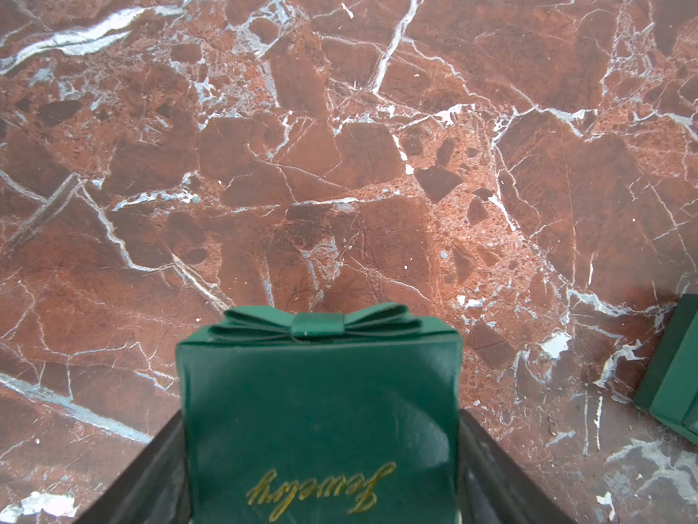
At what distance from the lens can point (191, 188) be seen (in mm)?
188

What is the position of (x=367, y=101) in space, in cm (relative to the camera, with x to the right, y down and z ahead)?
(1.2, -10.3, 20.3)

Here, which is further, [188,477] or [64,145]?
[64,145]

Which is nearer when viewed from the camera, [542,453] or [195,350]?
[195,350]

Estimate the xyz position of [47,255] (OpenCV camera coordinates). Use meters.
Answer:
(-0.193, -0.004, 0.176)

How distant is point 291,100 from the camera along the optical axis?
0.20 m

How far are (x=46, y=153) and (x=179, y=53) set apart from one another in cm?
10.5

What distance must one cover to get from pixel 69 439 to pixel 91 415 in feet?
0.06

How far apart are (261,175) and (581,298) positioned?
0.23m

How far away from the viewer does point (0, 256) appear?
17.3 cm

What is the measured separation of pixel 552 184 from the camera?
0.21m

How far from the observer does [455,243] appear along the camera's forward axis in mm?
204

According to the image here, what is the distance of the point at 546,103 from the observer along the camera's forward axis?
0.22m

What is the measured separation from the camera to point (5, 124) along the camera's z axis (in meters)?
0.18

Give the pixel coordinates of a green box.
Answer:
(314, 363)

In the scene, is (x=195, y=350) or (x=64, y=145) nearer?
(x=195, y=350)

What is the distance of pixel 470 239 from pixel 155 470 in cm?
19.9

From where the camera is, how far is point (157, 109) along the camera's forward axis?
18.8 cm
